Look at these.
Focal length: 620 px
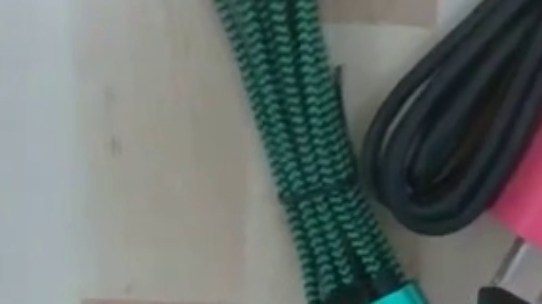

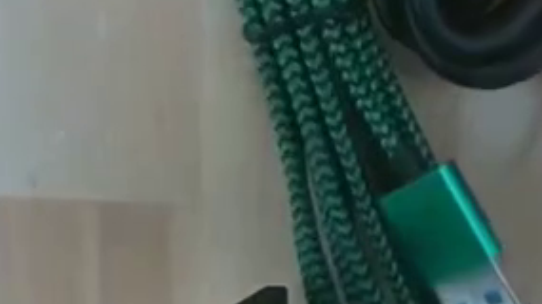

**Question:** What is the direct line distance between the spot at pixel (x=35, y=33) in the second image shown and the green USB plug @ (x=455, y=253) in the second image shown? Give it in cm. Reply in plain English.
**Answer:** Straight-line distance, the spot at pixel (x=35, y=33) in the second image shown to the green USB plug @ (x=455, y=253) in the second image shown: 8.2 cm.

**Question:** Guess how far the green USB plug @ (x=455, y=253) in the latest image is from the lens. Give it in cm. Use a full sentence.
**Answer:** The camera sees the green USB plug @ (x=455, y=253) in the latest image at a depth of 9.2 cm.

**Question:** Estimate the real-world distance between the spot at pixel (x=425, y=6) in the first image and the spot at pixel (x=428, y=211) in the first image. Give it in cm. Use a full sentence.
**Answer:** As the crow flies, the spot at pixel (x=425, y=6) in the first image to the spot at pixel (x=428, y=211) in the first image is 5.2 cm.

